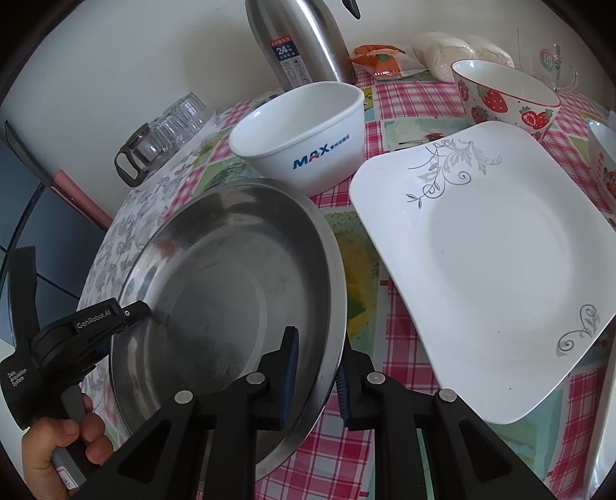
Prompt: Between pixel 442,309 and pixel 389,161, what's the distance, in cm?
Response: 9.9 cm

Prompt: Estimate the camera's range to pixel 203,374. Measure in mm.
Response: 147 mm

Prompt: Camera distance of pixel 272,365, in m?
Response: 0.087 m

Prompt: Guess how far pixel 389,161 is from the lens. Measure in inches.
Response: 5.4 in

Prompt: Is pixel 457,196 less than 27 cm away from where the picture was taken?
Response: Yes

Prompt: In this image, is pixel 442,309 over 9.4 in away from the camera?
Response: No

